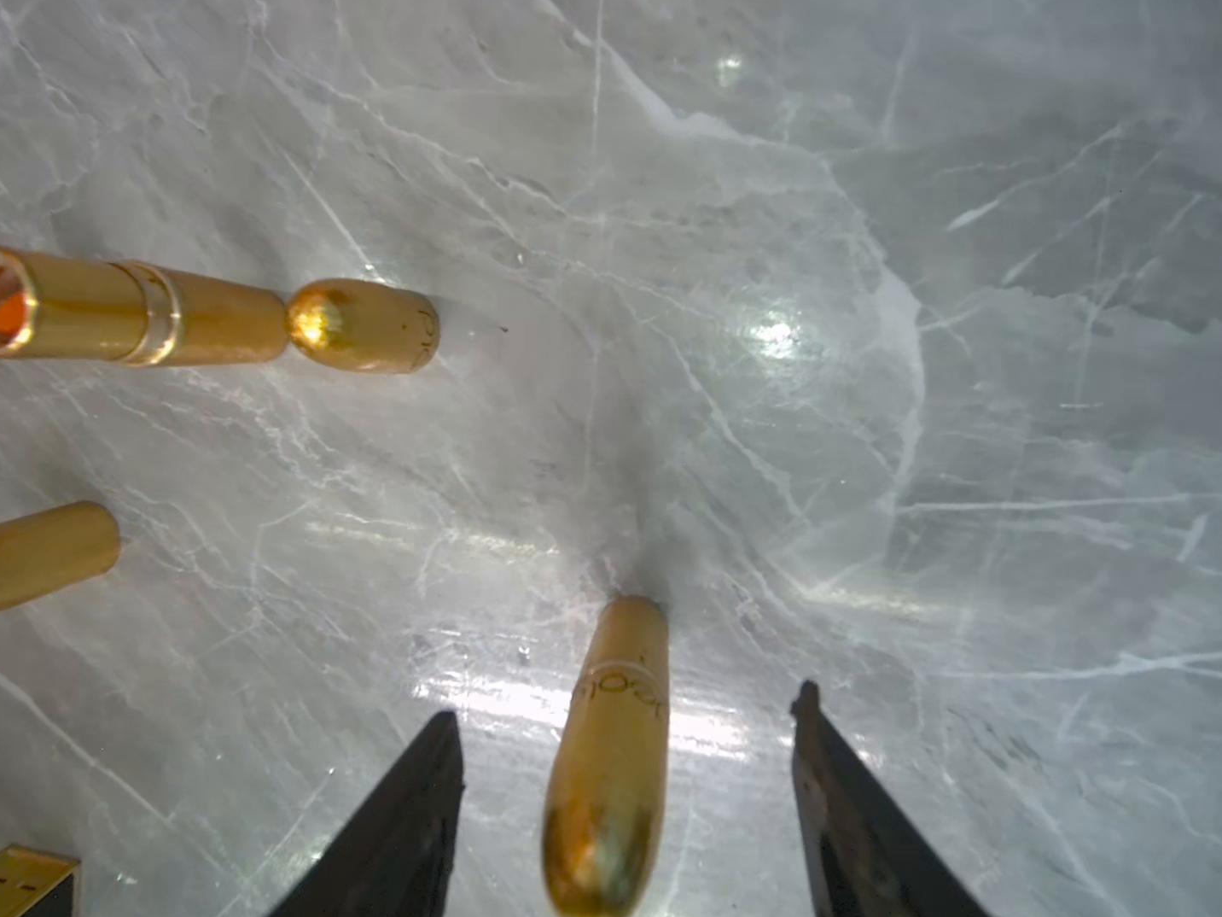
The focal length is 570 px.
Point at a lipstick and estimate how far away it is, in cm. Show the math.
Location: (608, 758)
Edges: (555, 757), (667, 776)
Apparent span = sqrt((667 - 555)**2 + (776 - 757)**2) = 114 px
Real span ~ 1.8 cm
Depth = focal length * real span / apparent span = 570 * 1.8 / 114 = 9.0 cm
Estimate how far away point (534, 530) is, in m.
0.145
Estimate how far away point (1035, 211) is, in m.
0.130
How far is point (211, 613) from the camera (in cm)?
15.5
